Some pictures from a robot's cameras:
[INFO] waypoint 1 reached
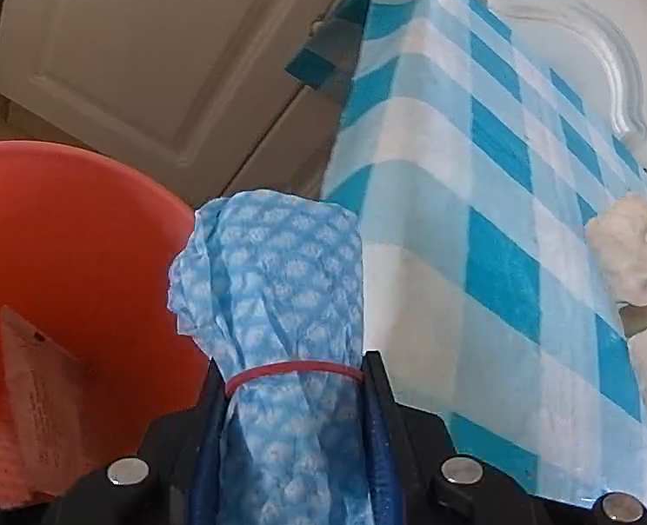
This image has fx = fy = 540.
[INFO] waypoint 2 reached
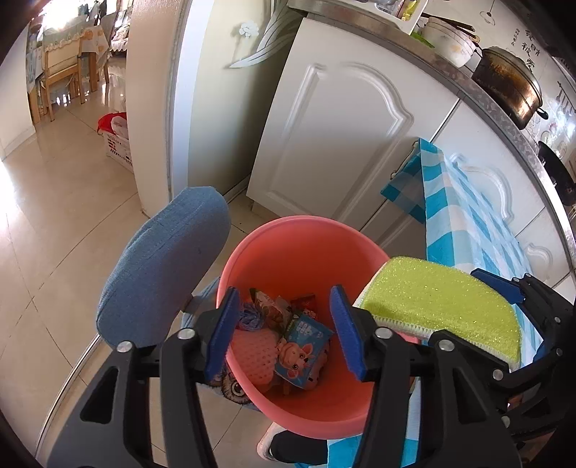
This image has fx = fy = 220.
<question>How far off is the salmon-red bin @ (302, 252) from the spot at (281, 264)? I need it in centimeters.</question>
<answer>3.3 cm</answer>
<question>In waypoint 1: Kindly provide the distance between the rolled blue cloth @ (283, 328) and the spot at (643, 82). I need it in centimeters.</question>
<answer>56.8 cm</answer>
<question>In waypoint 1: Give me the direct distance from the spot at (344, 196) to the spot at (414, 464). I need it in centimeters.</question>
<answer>18.2 cm</answer>
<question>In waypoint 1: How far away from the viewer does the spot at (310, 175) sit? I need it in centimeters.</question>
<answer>68.4 cm</answer>
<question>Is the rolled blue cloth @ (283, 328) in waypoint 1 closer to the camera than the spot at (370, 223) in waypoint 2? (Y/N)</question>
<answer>Y</answer>
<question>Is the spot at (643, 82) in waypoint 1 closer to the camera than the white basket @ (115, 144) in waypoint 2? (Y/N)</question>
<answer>Y</answer>
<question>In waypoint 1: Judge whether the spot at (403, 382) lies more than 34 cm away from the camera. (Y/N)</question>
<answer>N</answer>
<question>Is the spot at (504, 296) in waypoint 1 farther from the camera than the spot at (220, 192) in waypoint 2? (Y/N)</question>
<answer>N</answer>
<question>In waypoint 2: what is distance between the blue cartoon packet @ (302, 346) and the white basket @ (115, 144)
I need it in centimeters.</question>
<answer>113.4 cm</answer>
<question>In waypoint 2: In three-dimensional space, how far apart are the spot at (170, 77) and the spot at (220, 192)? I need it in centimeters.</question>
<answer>52.5 cm</answer>
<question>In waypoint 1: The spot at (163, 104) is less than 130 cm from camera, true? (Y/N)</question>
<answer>Y</answer>
